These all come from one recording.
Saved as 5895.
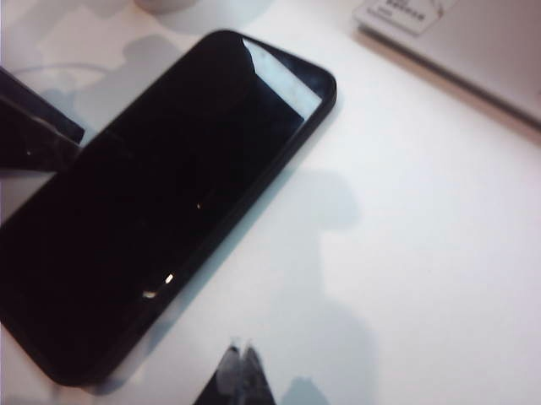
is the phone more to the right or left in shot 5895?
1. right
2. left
2.
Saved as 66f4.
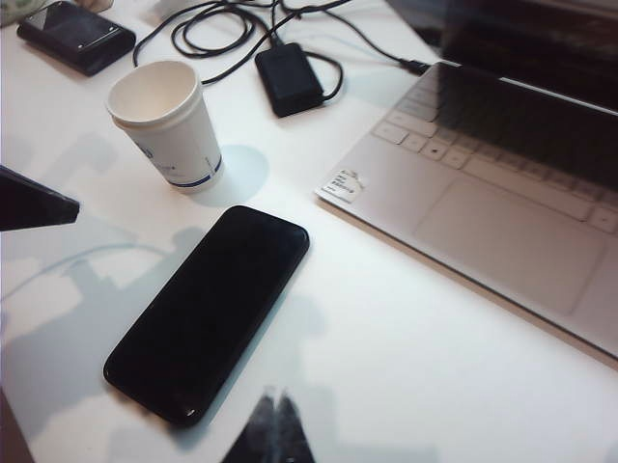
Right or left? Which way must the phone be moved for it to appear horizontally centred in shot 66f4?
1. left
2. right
2.
